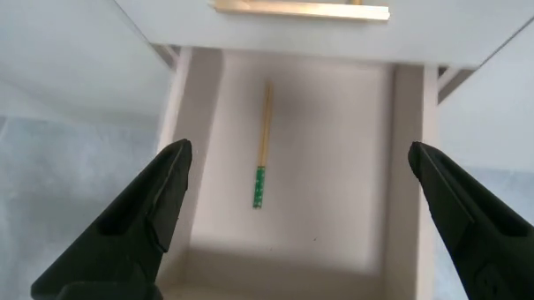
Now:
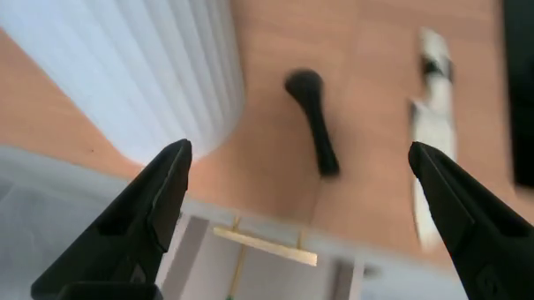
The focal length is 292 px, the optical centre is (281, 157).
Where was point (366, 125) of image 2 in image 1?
out of view
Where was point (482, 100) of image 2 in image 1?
out of view
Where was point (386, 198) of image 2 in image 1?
out of view
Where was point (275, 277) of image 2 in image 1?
[312, 132]
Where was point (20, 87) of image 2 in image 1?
out of view
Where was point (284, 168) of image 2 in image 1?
out of view
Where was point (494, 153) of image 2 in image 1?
out of view
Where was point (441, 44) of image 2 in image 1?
out of view
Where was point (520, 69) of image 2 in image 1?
out of view
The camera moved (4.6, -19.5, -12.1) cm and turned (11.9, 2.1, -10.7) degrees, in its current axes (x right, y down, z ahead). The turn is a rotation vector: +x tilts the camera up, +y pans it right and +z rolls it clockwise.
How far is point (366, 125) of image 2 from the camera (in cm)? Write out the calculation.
Match in image 1: out of view, so can't triangulate
Depth by eye ≈ 34.6 cm
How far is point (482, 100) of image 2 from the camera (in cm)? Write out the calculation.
Match in image 1: out of view, so can't triangulate
Depth by eye ≈ 37.1 cm
